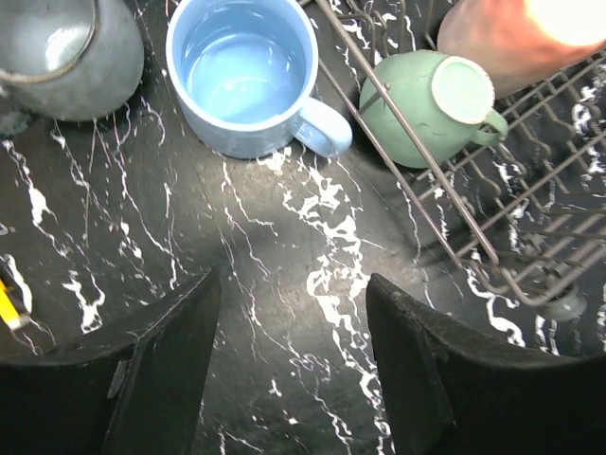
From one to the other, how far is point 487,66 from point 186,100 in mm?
211

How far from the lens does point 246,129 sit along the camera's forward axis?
0.727 feet

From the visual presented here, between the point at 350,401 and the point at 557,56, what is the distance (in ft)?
0.993

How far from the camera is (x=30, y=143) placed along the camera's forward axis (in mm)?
286

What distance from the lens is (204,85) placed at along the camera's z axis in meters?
0.291

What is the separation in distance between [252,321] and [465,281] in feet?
0.638

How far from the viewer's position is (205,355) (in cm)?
12.7

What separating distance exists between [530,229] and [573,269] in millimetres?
108

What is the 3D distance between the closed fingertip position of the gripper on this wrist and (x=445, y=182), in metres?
0.129

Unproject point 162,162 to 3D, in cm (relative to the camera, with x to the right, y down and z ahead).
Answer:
(-10.8, -5.4, 29.8)

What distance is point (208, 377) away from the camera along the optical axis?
314 millimetres

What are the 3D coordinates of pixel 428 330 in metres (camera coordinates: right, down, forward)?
(0.030, 0.023, 0.085)

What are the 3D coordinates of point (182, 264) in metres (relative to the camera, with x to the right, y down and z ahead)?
(-0.094, 0.029, 0.305)

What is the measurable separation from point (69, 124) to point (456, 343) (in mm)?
317

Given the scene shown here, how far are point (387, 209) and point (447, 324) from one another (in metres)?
0.240

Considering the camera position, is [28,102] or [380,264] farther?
[380,264]

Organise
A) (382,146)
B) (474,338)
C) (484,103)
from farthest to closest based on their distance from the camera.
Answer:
1. (382,146)
2. (484,103)
3. (474,338)

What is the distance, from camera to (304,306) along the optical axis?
1.048 feet

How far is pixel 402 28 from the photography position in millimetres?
309

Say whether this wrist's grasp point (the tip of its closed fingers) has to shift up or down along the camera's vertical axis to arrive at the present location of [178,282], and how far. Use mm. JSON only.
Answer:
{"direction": "down", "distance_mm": 24}

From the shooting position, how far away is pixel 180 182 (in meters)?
0.301

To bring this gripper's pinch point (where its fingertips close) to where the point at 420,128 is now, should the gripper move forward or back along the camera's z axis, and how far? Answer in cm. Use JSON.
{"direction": "forward", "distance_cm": 10.4}

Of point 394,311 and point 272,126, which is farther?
point 272,126

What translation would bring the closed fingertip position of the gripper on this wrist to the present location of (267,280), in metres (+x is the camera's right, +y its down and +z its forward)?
(-0.022, 0.023, 0.165)

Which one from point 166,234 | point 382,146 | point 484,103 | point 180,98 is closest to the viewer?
point 180,98

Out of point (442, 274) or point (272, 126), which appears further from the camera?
point (442, 274)

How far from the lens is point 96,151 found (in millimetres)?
292
